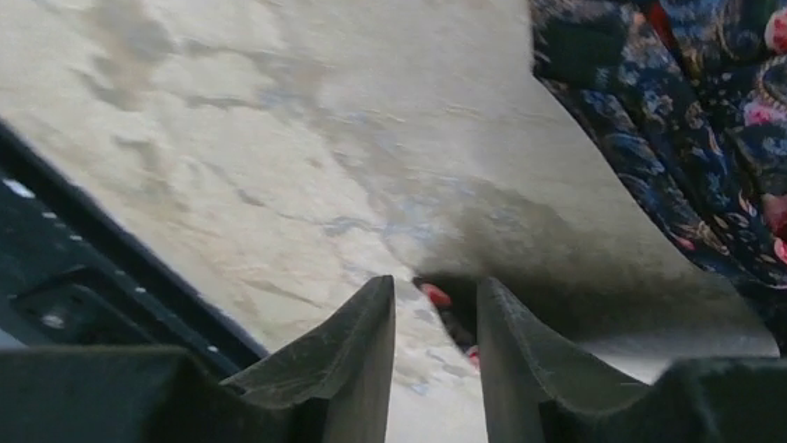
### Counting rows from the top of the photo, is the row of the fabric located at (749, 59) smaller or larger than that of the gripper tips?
Smaller.

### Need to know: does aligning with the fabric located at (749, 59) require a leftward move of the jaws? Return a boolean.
false

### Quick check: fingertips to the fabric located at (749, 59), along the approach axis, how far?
Roughly 0.023 metres.

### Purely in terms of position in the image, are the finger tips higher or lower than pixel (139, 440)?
Higher.

